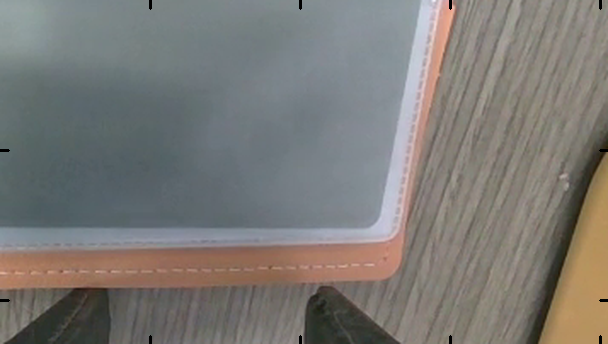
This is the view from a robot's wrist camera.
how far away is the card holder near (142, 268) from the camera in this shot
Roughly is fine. 0.14 m.
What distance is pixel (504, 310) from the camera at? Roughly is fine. 0.19 m.
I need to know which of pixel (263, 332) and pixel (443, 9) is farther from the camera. Pixel (263, 332).
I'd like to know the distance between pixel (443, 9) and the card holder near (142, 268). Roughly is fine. 0.07 m.
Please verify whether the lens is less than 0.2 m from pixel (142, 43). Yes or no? Yes.
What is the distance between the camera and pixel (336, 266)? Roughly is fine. 0.15 m.
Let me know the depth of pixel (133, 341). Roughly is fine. 0.15 m.
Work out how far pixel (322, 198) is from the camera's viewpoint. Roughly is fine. 0.14 m.
